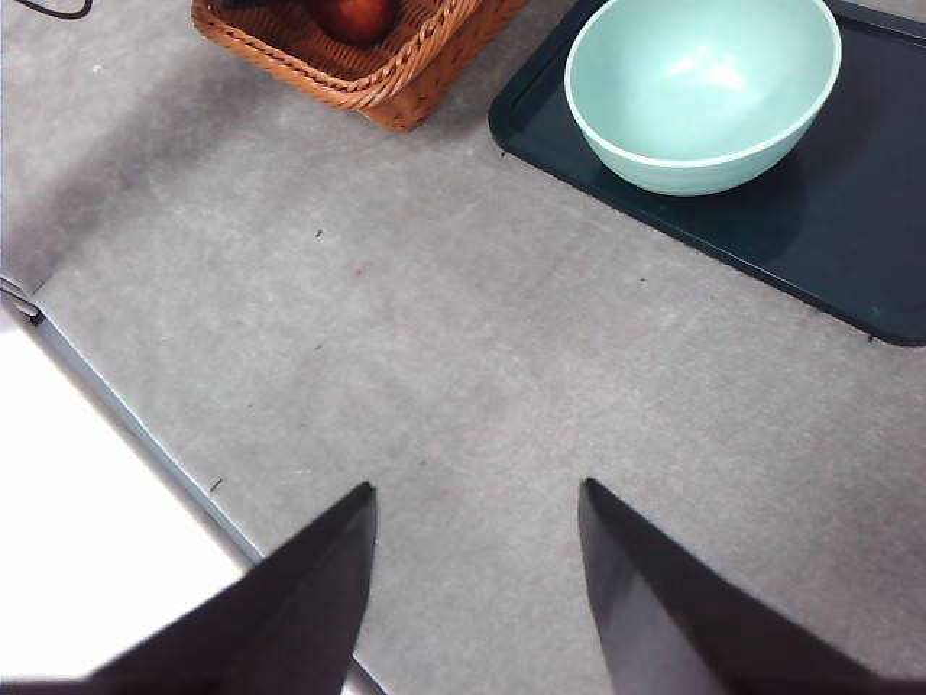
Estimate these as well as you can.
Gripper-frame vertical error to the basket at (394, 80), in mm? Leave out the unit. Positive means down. -78
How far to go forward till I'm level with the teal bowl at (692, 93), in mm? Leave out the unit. 277
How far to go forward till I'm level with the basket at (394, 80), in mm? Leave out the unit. 272
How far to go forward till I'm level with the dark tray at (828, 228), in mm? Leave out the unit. 206
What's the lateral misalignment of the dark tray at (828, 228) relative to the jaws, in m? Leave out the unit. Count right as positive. 0.17
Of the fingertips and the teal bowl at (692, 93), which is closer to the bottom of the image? the fingertips
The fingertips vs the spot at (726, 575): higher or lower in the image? higher
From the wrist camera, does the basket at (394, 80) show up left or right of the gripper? left
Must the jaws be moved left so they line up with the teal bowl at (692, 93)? no
